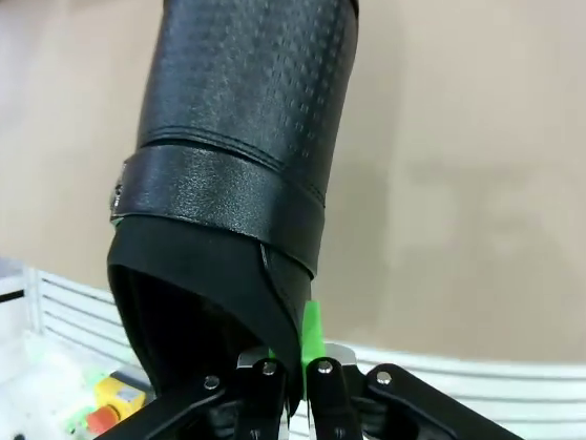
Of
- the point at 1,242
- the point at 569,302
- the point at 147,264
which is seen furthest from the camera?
the point at 1,242

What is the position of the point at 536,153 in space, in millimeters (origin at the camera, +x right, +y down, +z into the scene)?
(165, -45, 220)

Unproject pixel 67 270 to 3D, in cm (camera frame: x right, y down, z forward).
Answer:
(-23.4, 5.3, 34.7)

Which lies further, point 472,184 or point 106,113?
point 106,113

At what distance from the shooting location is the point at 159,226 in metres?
0.094

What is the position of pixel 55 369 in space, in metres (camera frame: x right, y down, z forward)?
(-0.388, 0.244, 0.504)

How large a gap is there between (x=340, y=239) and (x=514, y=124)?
14.6 cm

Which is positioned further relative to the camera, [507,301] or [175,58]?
[507,301]

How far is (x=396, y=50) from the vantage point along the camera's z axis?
0.241 metres

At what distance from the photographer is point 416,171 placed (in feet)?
0.805

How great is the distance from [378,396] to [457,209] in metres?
0.178

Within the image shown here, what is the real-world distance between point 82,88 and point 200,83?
11.92 inches

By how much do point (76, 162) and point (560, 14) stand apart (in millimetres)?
440

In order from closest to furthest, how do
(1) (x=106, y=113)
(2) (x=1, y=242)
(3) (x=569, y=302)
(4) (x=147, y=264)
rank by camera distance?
(4) (x=147, y=264), (3) (x=569, y=302), (1) (x=106, y=113), (2) (x=1, y=242)

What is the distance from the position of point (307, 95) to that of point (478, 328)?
0.217 metres

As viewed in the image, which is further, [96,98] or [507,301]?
[96,98]

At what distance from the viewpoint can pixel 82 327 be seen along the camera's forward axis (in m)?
0.534

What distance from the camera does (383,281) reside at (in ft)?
0.847

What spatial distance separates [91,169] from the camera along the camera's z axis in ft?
1.066

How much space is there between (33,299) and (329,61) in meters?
0.696

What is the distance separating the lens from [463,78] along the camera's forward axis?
9.04 inches

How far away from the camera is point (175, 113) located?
0.100 meters

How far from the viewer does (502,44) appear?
0.218 meters
